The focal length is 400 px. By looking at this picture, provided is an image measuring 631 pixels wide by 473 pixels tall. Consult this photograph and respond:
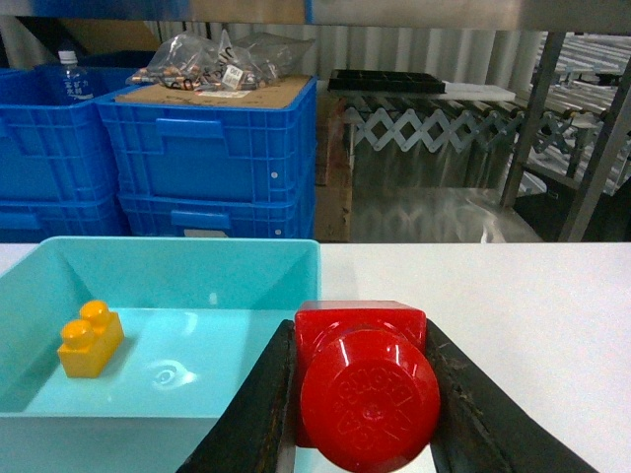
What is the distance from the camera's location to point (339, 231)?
1166mm

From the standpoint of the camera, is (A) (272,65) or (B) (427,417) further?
(A) (272,65)

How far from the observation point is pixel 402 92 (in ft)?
5.170

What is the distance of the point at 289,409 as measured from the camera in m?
0.084

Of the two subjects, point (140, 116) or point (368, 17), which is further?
point (368, 17)

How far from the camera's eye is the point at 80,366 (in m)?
0.393

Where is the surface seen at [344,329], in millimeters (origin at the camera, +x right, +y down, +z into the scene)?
(5, 19, 89)

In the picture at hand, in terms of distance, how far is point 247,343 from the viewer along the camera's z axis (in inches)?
17.80

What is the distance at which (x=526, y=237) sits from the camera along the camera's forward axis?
125.8cm

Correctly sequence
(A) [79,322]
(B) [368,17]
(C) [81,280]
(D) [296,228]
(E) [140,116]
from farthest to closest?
(B) [368,17], (D) [296,228], (E) [140,116], (C) [81,280], (A) [79,322]

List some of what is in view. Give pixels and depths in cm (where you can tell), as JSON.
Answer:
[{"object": "blue box", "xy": [177, 259]}, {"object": "red block", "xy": [363, 379], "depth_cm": 7.2}]

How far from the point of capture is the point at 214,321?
482mm

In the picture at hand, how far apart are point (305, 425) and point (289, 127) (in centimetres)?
59.4

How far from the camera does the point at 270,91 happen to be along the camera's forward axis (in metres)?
0.797

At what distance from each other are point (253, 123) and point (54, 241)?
0.317m

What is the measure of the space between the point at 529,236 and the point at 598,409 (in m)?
0.962

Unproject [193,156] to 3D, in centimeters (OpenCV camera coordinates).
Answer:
(-20.8, -14.7, 64.6)

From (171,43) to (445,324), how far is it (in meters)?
0.736
